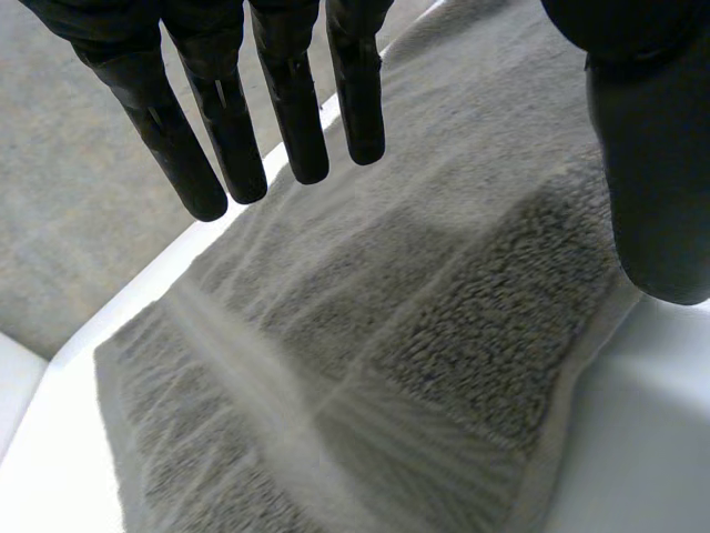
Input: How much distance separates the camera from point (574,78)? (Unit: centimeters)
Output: About 22.1 centimeters
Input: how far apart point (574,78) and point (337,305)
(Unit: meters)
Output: About 0.167 meters
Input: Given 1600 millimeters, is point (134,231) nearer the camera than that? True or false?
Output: True
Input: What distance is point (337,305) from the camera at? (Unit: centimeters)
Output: About 20.2 centimeters
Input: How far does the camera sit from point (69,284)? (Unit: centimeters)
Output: About 61.2 centimeters
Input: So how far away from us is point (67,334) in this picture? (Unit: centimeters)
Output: About 62.4 centimeters
